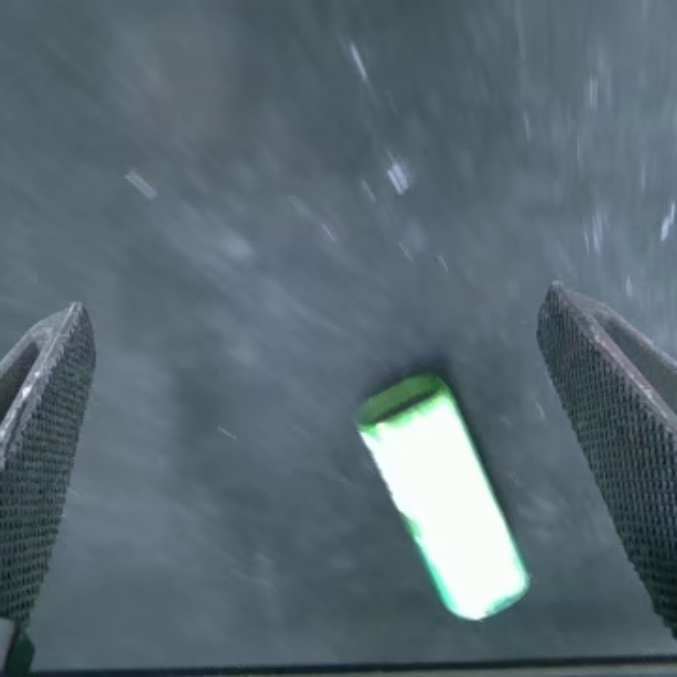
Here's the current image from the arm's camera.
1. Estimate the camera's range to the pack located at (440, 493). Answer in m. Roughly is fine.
Somewhere near 0.19 m.
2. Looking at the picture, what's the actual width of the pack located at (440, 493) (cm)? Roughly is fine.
Around 3 cm across.
